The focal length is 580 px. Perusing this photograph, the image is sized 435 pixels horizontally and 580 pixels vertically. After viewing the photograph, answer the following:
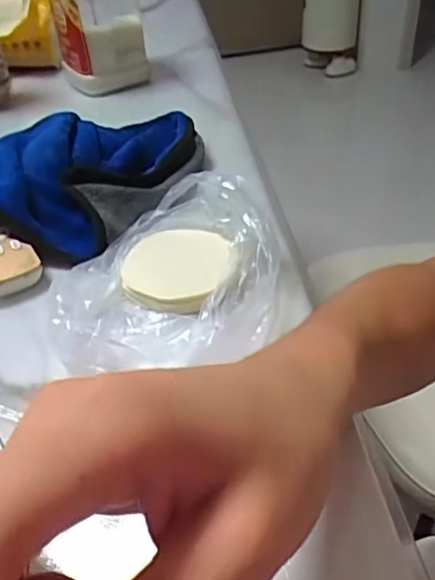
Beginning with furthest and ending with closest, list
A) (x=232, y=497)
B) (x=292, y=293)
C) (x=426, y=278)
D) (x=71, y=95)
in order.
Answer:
(x=71, y=95)
(x=292, y=293)
(x=426, y=278)
(x=232, y=497)

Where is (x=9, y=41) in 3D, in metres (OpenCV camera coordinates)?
(-0.247, -0.294, 0.702)

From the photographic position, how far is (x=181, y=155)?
520mm

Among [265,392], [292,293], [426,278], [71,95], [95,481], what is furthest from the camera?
[71,95]

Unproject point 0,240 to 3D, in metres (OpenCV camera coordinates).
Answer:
(-0.162, -0.037, 0.434)

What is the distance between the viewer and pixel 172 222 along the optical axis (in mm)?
438

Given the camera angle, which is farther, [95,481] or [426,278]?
[426,278]

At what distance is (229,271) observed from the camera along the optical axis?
1.312 ft

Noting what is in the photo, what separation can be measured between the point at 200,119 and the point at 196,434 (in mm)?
545

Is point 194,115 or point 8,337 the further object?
point 194,115

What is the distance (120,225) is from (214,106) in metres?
0.272

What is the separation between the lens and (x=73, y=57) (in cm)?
66.1

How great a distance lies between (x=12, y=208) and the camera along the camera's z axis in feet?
1.426

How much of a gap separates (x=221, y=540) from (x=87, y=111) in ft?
2.181

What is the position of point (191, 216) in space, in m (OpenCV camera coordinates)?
(-0.020, -0.055, 0.439)

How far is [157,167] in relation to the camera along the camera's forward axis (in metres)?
0.509

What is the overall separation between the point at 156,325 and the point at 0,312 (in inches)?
5.63

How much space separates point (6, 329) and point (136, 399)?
11.32 inches

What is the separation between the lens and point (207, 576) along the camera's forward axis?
128mm

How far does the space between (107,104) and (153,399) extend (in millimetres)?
615

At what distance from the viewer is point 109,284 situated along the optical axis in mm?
406

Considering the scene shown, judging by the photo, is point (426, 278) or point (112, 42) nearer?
point (426, 278)

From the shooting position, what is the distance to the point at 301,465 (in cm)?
14.8
